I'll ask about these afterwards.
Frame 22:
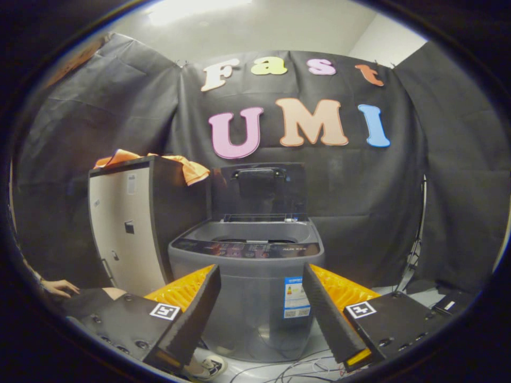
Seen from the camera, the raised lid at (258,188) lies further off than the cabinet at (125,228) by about 8 inches.
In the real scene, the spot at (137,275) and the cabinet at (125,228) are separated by 7 inches, point to point.
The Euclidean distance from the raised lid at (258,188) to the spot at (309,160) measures 13 inches.
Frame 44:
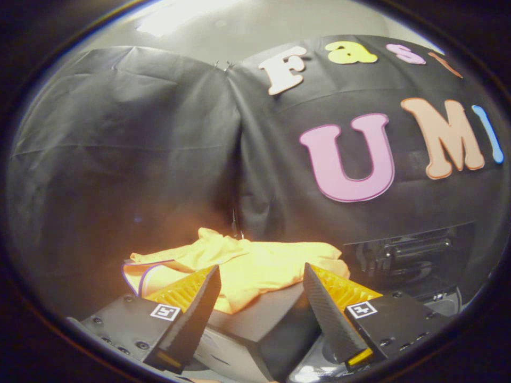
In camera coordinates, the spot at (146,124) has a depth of 17 inches.
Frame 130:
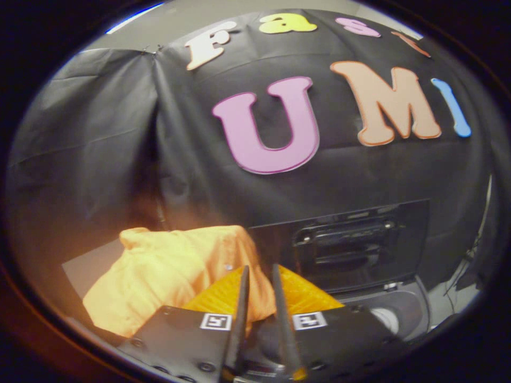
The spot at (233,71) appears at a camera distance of 17 inches.
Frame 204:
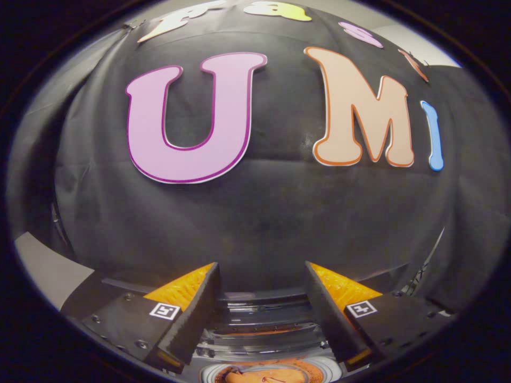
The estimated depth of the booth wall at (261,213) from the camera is 13 inches.
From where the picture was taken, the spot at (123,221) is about 13 inches away.
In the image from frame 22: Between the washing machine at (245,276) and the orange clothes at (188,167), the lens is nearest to the washing machine.
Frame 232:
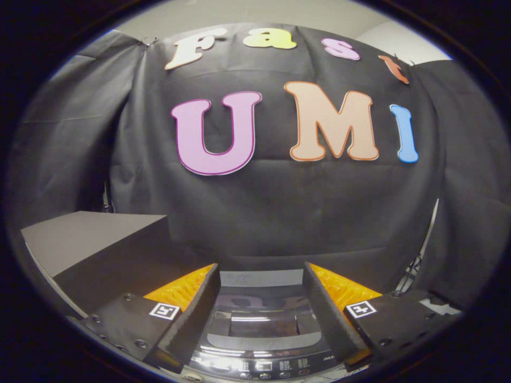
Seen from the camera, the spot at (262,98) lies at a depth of 18 inches.
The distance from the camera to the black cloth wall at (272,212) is 21 inches.
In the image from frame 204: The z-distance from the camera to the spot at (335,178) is 12 inches.
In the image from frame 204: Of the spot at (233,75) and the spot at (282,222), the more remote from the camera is the spot at (282,222).
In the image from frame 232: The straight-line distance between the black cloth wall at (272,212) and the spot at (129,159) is 22 inches.
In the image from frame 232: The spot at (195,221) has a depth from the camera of 22 inches.
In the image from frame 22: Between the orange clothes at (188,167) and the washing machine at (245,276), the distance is 16 inches.
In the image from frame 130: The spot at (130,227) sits 19 inches from the camera.
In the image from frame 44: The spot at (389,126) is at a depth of 14 inches.
